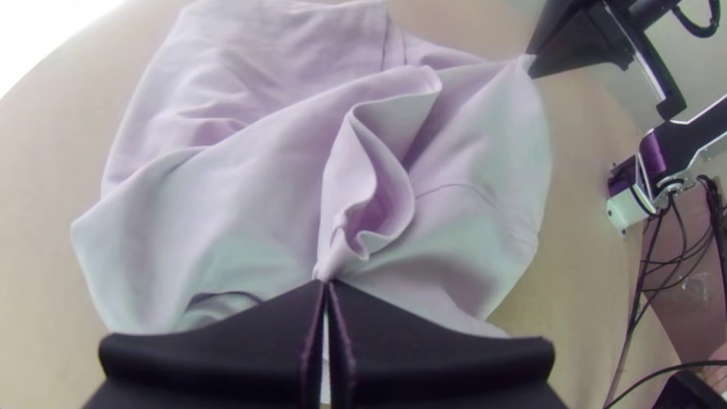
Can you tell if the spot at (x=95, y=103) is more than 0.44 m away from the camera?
nope
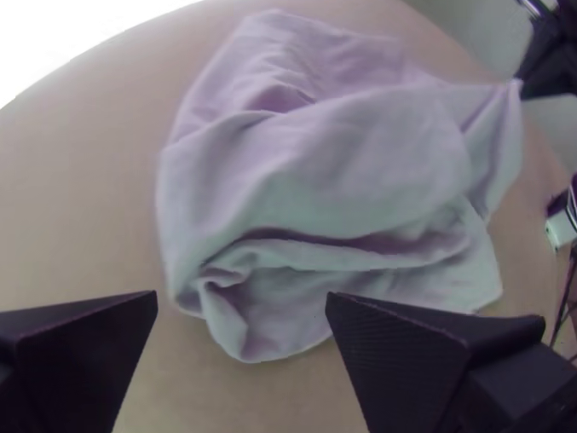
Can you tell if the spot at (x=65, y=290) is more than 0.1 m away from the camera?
yep
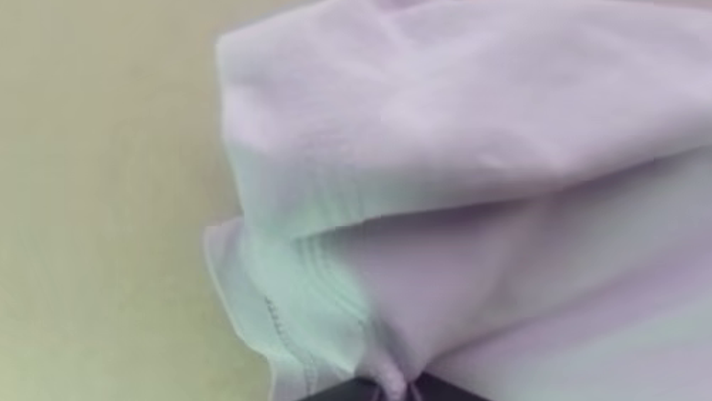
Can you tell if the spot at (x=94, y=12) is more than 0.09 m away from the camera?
yep
